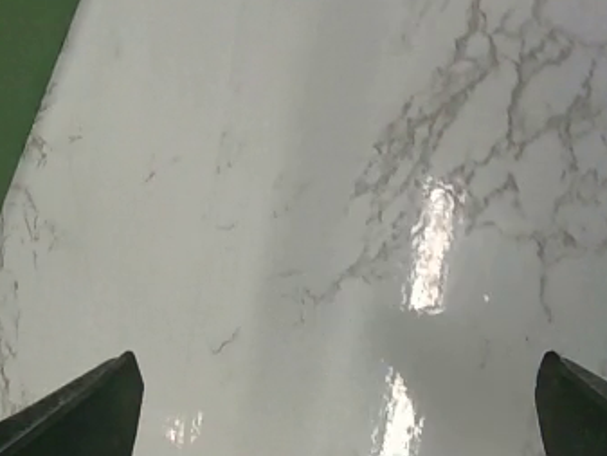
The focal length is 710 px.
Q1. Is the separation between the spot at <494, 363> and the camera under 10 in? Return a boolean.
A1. true

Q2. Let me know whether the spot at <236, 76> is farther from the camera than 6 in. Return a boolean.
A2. true

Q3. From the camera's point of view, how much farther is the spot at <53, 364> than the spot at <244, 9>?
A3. about 1.5 in

